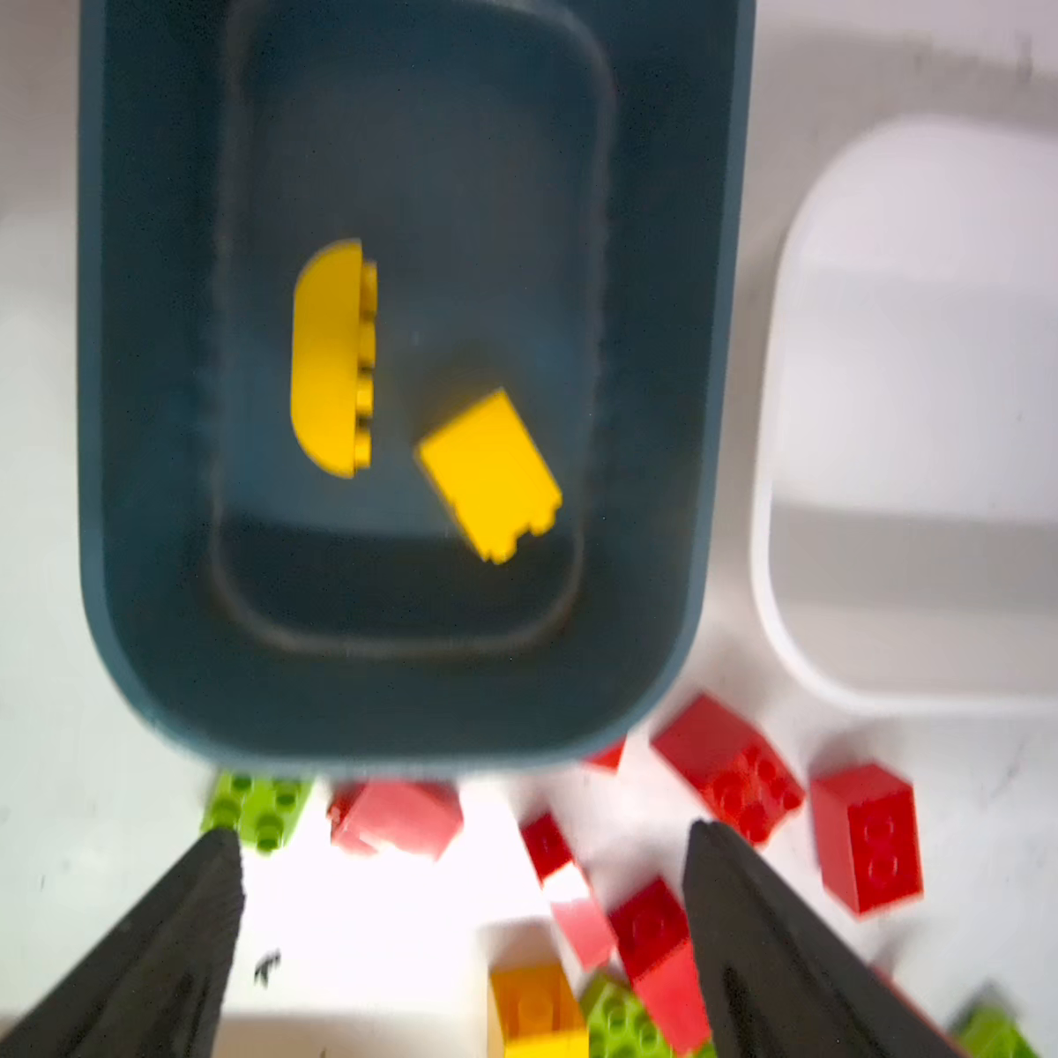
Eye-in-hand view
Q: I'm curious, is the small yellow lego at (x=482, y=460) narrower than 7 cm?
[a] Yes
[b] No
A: a
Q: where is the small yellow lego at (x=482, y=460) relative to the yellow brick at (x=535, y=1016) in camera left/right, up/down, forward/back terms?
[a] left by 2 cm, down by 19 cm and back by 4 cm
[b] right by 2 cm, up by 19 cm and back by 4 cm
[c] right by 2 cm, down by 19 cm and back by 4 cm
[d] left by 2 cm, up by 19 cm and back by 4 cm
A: d
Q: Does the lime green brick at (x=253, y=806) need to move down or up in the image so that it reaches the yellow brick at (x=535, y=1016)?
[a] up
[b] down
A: b
